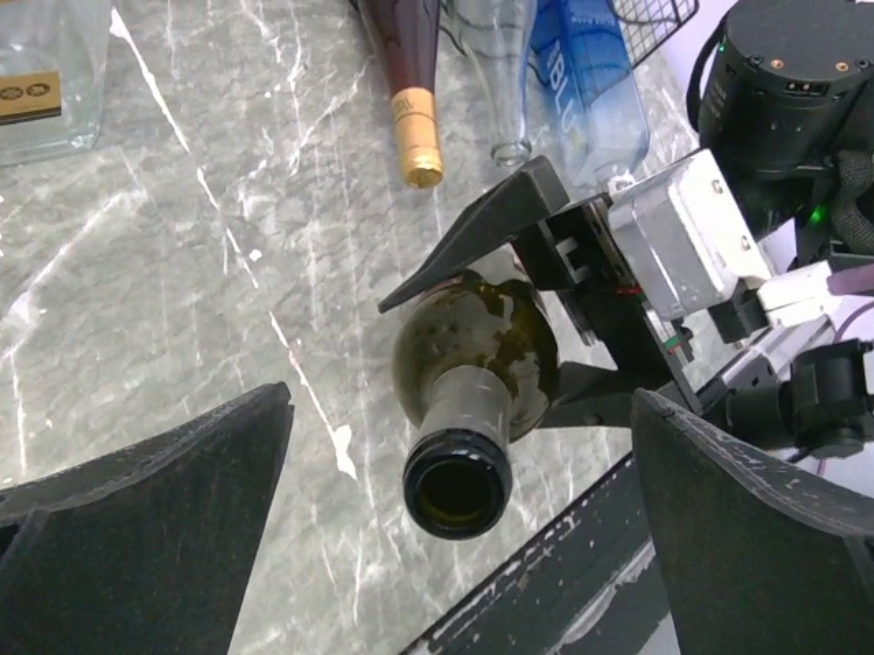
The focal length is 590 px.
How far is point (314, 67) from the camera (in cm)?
43.5
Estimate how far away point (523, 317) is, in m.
0.246
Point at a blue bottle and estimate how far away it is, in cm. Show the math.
Pixel: (579, 44)
Edge pixels: (548, 99), (633, 76)
Size in the image = √((633 - 548)² + (99 - 76)²) = 88 px
Physical size ≈ 7.6 cm
Distance = focal length · physical size / size in the image = 590 · 7.6 / 88 = 51.0 cm
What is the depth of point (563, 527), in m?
0.438
